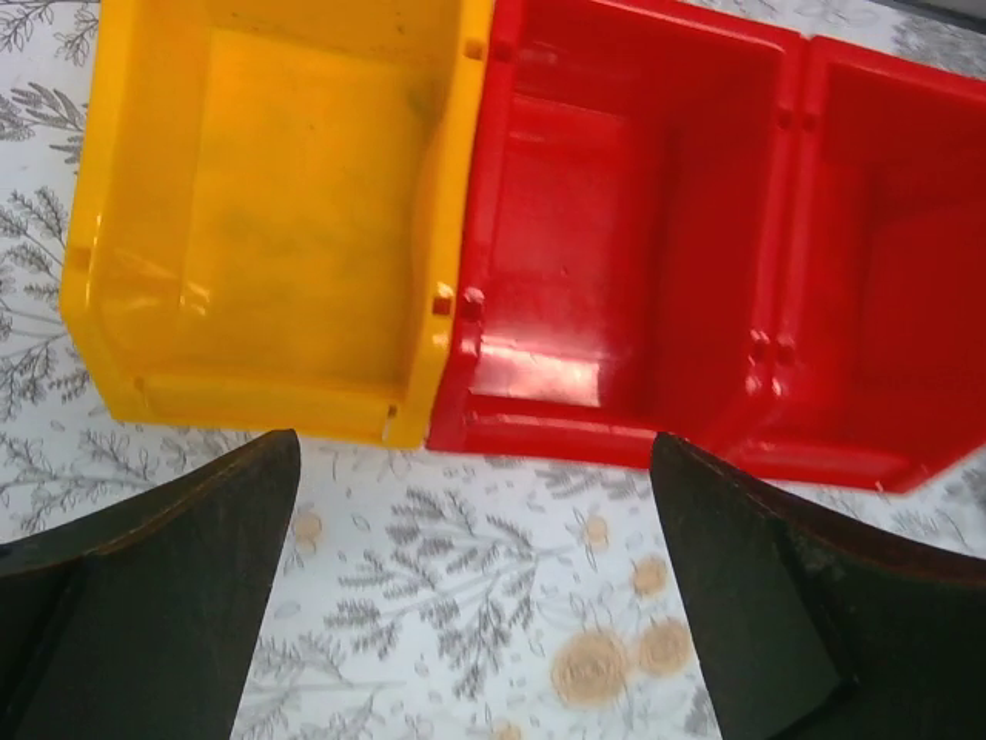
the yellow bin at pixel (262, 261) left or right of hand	Left.
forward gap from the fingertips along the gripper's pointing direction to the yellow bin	0.128 m.
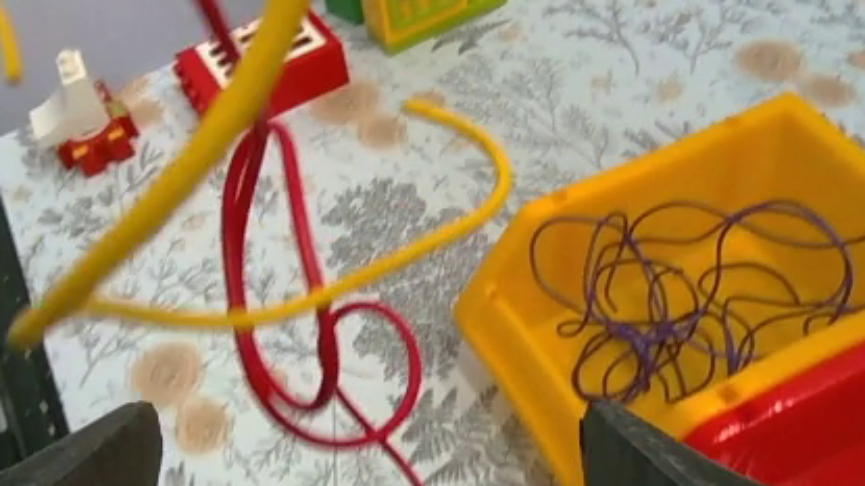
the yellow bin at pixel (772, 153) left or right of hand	Right.
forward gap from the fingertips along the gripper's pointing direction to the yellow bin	0.217 m.
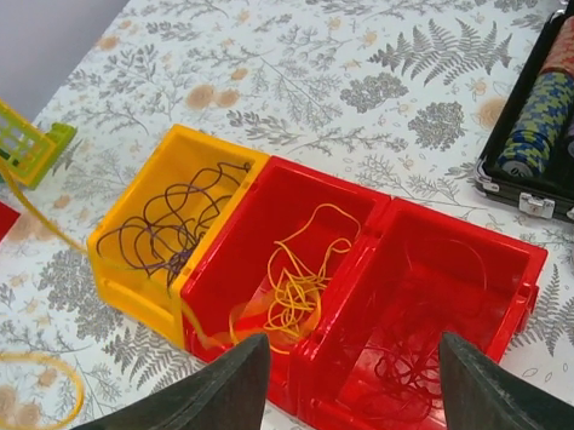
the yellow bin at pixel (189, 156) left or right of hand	Left.
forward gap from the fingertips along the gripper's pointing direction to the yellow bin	0.312 m.
